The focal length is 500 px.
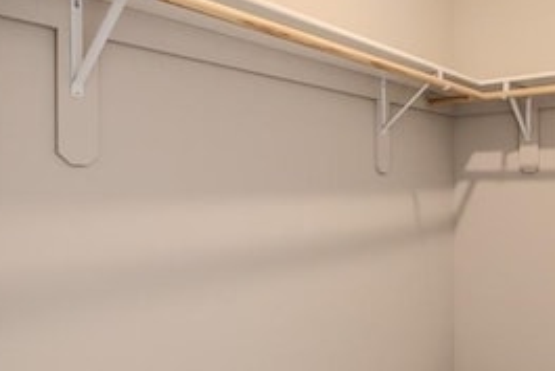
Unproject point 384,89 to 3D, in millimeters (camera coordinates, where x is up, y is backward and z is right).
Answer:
(350, -1789, 404)

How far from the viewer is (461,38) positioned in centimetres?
222

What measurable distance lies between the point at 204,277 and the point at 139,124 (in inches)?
16.2

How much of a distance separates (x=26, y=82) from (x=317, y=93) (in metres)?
0.82

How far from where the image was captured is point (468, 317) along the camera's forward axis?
2.18 meters

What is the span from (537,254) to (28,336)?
177cm

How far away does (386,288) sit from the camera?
73.6 inches

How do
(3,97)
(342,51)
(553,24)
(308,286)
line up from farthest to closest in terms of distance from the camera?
(553,24) → (308,286) → (342,51) → (3,97)

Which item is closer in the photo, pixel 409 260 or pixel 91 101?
pixel 91 101

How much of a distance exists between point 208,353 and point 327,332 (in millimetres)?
458

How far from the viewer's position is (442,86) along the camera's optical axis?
5.55 feet

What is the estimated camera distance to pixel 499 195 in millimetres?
2053

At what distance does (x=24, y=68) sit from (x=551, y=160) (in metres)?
1.79

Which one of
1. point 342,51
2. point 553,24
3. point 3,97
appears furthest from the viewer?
point 553,24

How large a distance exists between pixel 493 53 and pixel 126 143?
1.64 m

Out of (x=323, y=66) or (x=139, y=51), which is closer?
(x=139, y=51)

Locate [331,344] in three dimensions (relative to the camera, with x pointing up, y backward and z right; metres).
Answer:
(-0.53, -1.67, 0.20)

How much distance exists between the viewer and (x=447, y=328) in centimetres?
219

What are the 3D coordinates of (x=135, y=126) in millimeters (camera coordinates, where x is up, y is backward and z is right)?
(133, -1226, -302)

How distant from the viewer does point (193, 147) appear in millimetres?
1327

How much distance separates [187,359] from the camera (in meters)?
1.31

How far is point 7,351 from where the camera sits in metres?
1.07

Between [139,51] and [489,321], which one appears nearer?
[139,51]
